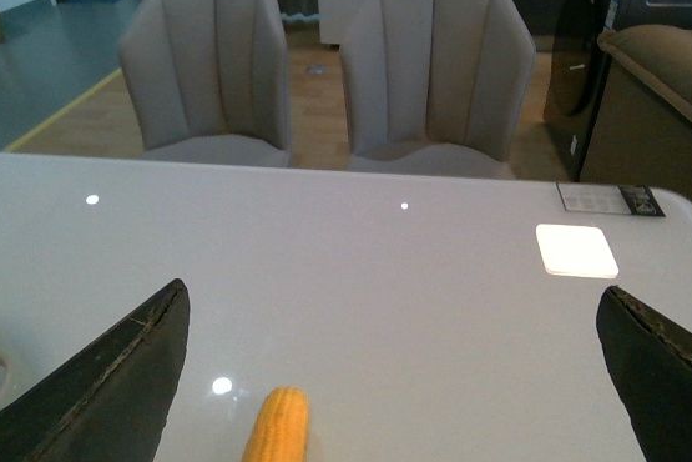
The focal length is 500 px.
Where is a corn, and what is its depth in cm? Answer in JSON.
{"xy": [274, 436], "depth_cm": 37.4}
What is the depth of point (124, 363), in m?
0.07
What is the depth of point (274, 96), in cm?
127.0
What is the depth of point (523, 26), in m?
1.11
